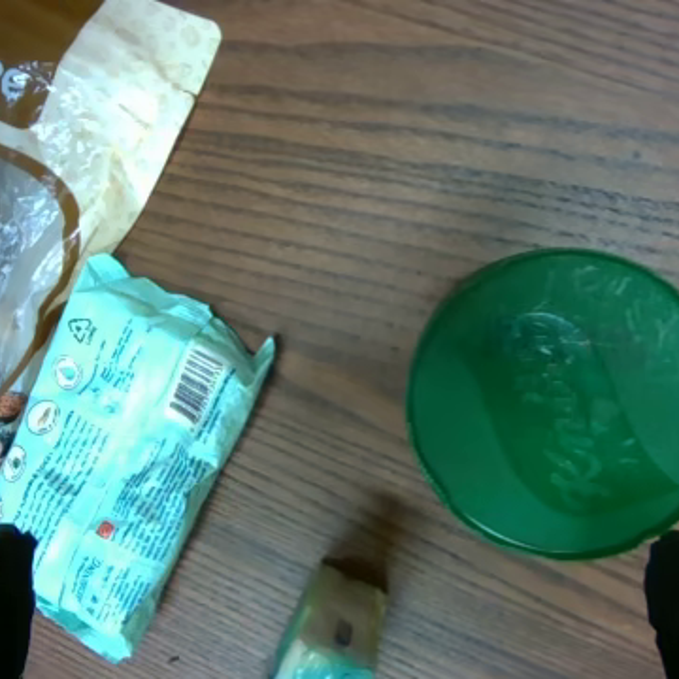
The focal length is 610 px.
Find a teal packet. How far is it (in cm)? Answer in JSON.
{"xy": [136, 474], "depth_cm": 21.4}
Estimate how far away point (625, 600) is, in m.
0.207
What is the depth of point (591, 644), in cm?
21.0
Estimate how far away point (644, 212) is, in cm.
19.9
